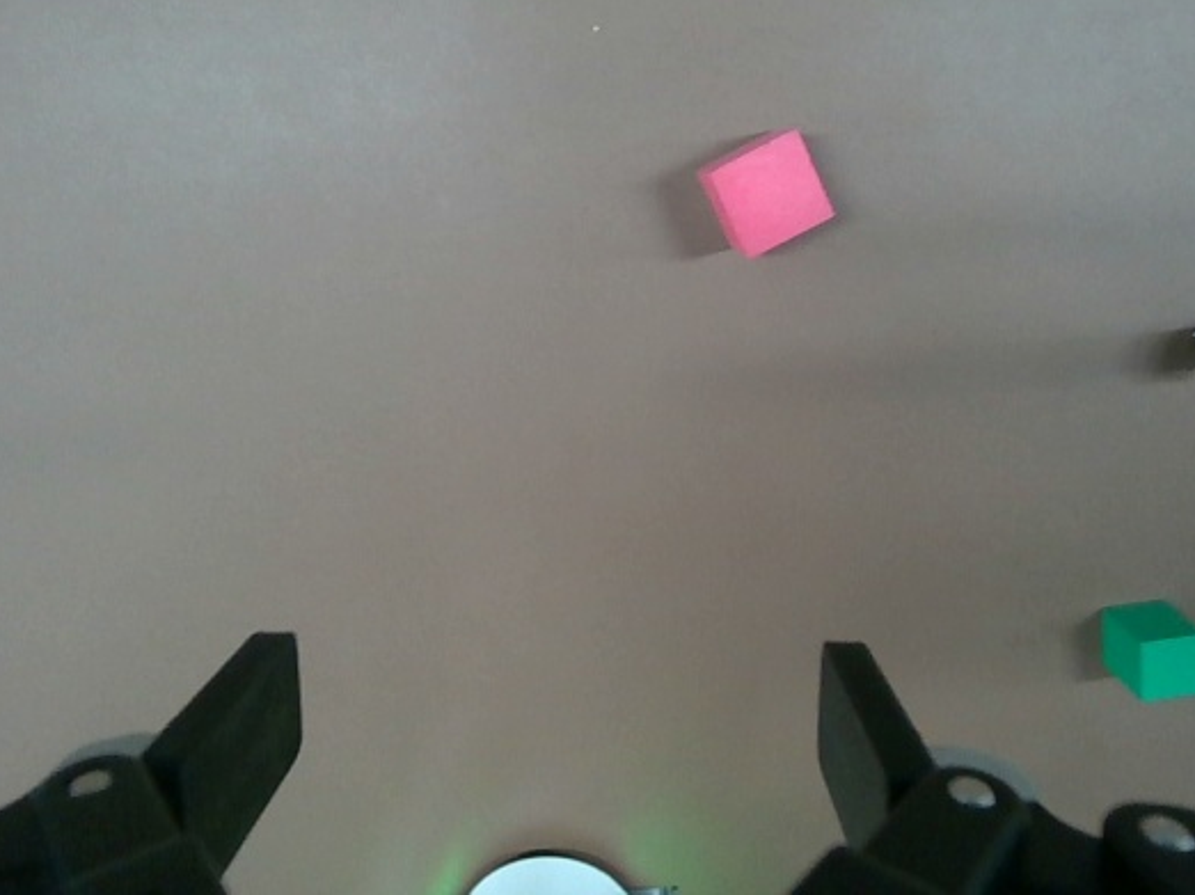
Camera's view: is rightward or leftward the way to push the green cube at (1154, 648) so it ends up touching the pink cube at (770, 197)?
Answer: leftward
Printed on a clear overhead transparency and flipped over, which side of the green cube at (1154, 648) would the pink cube at (770, 197) show up on, right or left?
Answer: right
Starting a slow downward pan at the top of the picture, which would a viewer see before the other: the pink cube at (770, 197) or the green cube at (1154, 648)?
Answer: the pink cube
